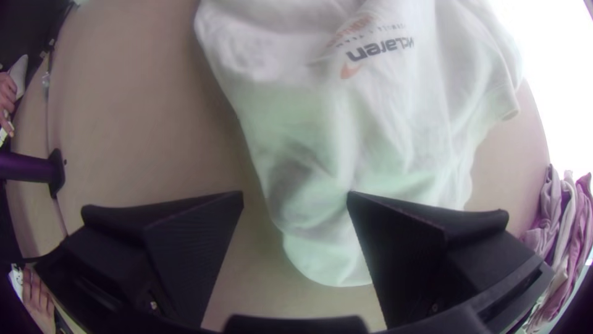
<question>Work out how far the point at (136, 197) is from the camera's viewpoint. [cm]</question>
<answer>That's 13.2 cm.</answer>
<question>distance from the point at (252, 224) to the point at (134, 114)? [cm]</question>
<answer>They're about 13.6 cm apart.</answer>
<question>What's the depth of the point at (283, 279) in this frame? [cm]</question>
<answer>It's about 13.3 cm away.</answer>
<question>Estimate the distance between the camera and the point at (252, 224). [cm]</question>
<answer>Maybe 13.9 cm.</answer>
